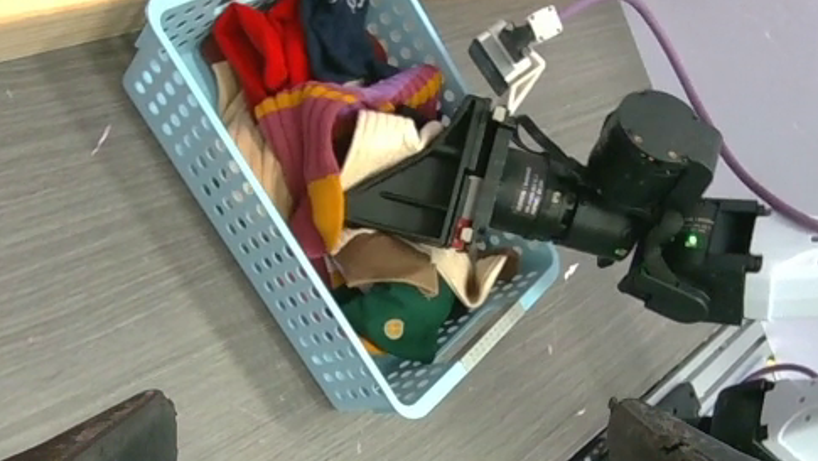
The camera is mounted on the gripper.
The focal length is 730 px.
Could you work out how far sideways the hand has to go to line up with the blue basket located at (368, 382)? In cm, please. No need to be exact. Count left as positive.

+2

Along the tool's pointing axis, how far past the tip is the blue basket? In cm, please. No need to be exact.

18

